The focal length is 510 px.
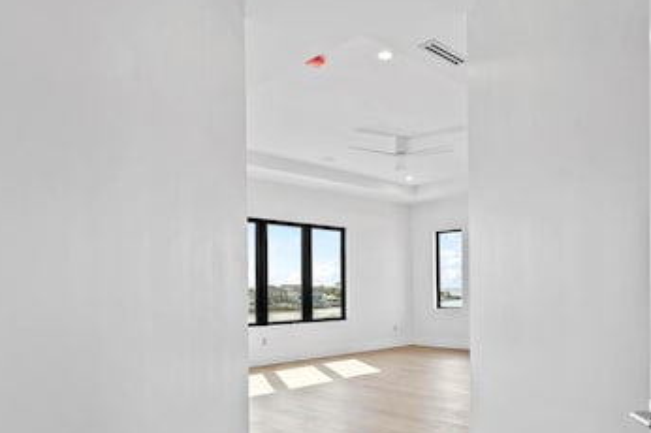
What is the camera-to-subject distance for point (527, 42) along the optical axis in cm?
216

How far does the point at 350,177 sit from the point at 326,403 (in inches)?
152

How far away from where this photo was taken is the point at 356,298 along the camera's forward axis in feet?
27.1

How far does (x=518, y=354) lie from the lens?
211 cm

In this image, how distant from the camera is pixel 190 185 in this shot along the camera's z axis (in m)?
2.02

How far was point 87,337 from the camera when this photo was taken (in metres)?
1.17

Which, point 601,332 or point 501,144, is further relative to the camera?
point 501,144

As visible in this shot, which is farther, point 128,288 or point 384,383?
point 384,383

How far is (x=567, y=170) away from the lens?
1.75 metres

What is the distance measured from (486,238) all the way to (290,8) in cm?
164

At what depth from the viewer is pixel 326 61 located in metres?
3.85

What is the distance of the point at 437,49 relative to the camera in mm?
3455

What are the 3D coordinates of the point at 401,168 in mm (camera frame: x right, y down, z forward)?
(1116, -645, 7276)

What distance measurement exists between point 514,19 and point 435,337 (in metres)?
7.04

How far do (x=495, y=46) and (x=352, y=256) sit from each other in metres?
5.97

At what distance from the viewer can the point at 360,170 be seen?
754cm

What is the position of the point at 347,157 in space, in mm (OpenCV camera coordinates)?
(321, -731, 6768)

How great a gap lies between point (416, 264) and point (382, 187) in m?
1.71

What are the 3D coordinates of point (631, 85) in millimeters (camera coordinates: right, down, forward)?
(856, -360, 1394)

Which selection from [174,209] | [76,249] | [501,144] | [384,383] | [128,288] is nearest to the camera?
[76,249]

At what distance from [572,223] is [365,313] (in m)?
6.85

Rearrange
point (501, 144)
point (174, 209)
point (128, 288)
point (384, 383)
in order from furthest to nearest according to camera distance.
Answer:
point (384, 383) > point (501, 144) > point (174, 209) > point (128, 288)

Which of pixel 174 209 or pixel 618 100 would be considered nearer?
pixel 618 100
